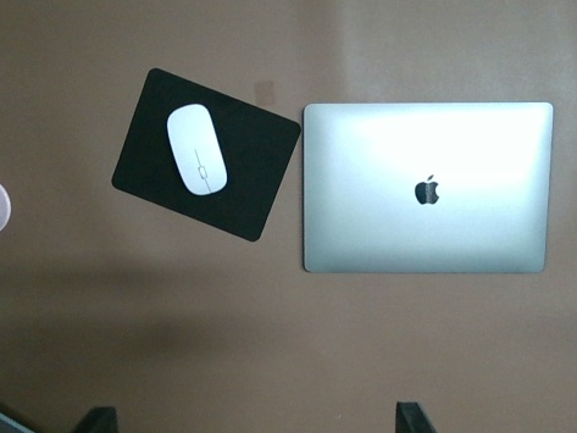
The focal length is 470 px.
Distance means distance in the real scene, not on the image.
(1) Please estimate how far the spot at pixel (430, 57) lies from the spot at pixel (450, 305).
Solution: 0.312 meters
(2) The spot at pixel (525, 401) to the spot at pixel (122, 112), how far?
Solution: 0.646 meters
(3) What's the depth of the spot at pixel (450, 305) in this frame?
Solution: 0.605 meters
